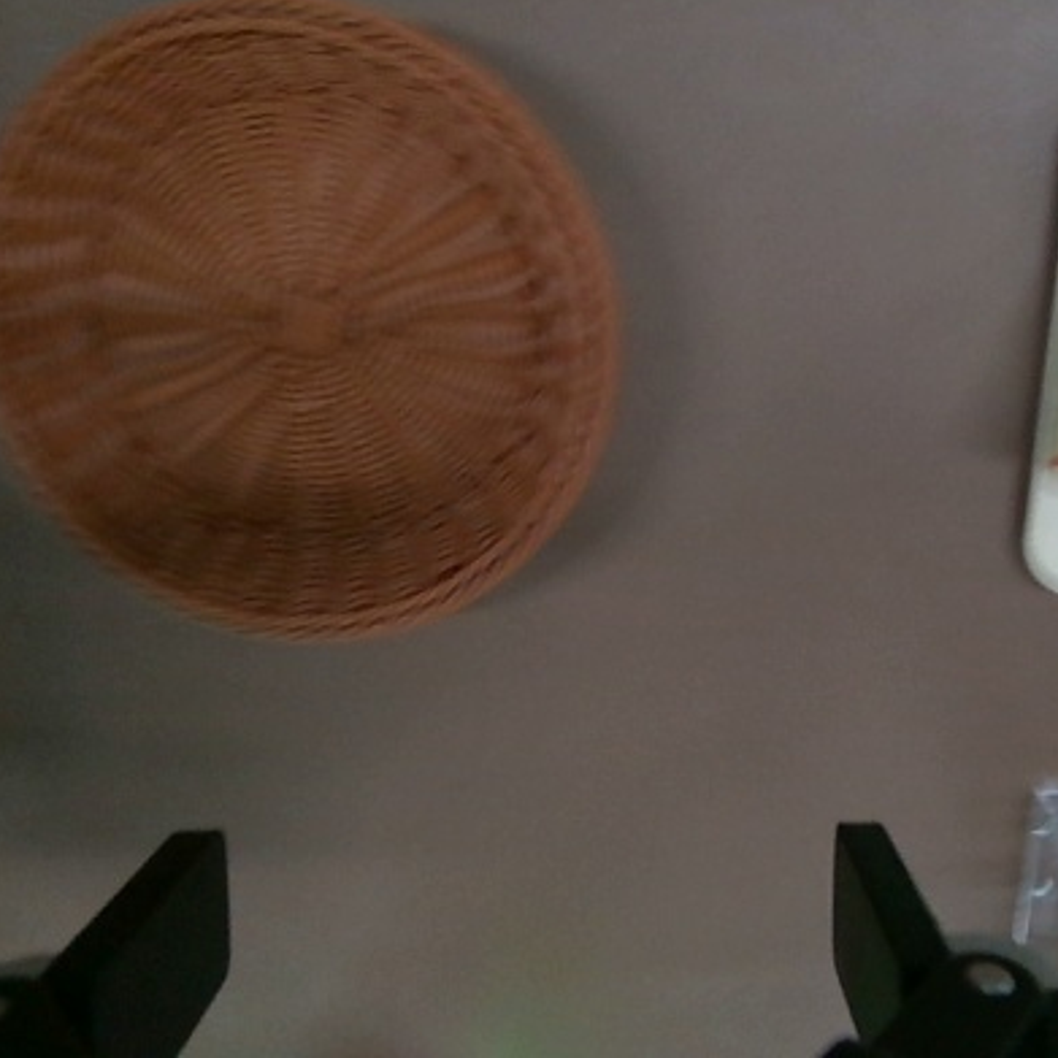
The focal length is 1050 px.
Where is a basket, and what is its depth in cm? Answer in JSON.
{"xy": [290, 312], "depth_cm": 51.8}
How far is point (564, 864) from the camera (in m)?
0.597
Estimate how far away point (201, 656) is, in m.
0.564
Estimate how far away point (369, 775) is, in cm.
58.2
